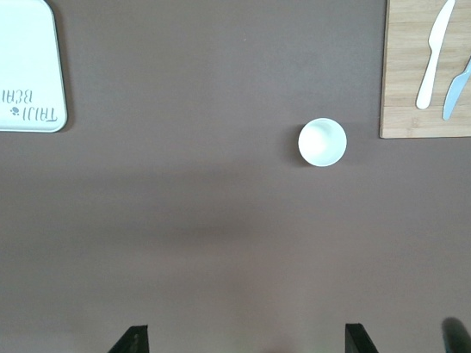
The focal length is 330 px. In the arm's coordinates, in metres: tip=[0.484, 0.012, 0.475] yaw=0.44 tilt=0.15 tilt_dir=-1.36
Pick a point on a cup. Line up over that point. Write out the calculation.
Cup: pixel (323, 141)
Going straight down, the gripper lands at: (268, 173)
Error right in the image ~ 0.094 m
Error up in the image ~ 0.062 m
Image right, in the arm's axes = (cos(yaw), sin(yaw)) = (cos(0.44), sin(0.44)) = (0.905, 0.426)
Image up, in the arm's axes = (-sin(yaw), cos(yaw)) = (-0.426, 0.905)
Move = error right * image right + error up * image up = 0.094 * (0.905, 0.426) + 0.062 * (-0.426, 0.905) = (0.059, 0.096) m
New position = tip + move = (0.484, 0.012) + (0.059, 0.096) = (0.543, 0.108) m
Length of the move = sqrt(0.059**2 + 0.096**2) = 0.113 m
Lined up before moving (within 0.02 m)? 0.113 >= 0.02, so no
